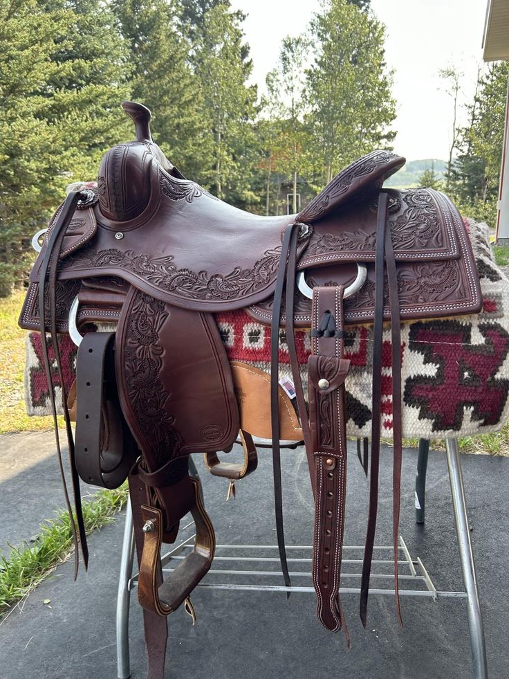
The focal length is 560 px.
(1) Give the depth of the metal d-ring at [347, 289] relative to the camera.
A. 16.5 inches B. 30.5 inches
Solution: B
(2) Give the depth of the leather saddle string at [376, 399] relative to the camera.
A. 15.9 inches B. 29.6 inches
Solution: B
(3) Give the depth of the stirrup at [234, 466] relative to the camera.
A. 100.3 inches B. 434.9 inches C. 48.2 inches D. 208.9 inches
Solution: C
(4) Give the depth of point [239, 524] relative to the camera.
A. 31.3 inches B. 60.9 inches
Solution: B
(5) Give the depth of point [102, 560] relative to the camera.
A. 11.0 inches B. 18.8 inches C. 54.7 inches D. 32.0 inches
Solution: C
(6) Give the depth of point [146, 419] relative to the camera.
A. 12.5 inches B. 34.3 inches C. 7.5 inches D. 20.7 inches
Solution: B
